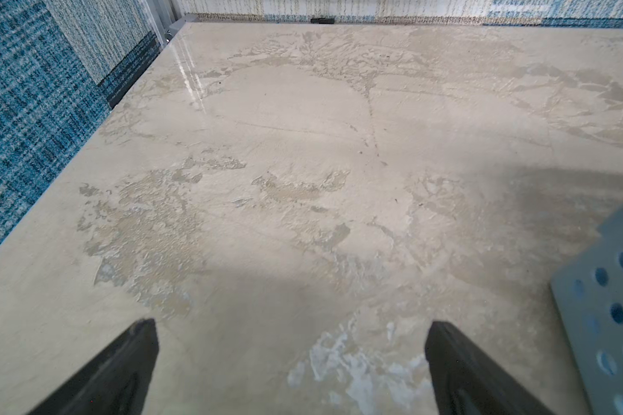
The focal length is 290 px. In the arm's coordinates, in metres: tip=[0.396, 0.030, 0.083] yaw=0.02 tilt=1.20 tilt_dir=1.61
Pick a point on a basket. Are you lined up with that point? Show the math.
Basket: at (622, 280)
Spot straight below the gripper: (304, 374)
Gap right in the picture ≈ 0.132 m
Gap up in the picture ≈ 0.020 m
Picture right, in the arm's axes = (cos(yaw), sin(yaw)) = (cos(0.02), sin(0.02)) = (1.000, 0.020)
Picture up, in the arm's axes = (-sin(yaw), cos(yaw)) = (-0.020, 1.000)
Move = gap right × picture right + gap up × picture up = 0.132 × (1.000, 0.020) + 0.020 × (-0.020, 1.000) = (0.132, 0.023) m
New position = tip + move = (0.396, 0.030) + (0.132, 0.023) = (0.528, 0.053) m
Length of the move = √(0.132² + 0.023²) = 0.134 m
Lined up (within 0.02 m)? 0.134 ≥ 0.02, so no
